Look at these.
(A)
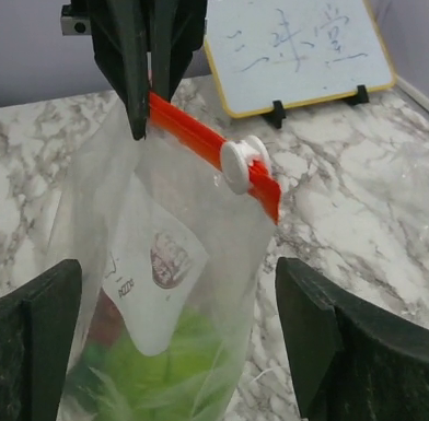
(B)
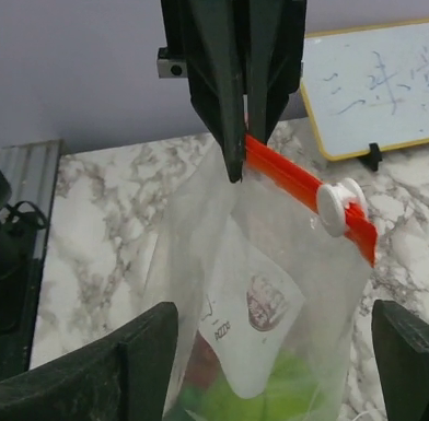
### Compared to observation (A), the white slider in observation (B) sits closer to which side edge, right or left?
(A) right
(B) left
(A) right

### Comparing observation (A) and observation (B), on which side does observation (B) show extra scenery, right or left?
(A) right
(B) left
(B) left

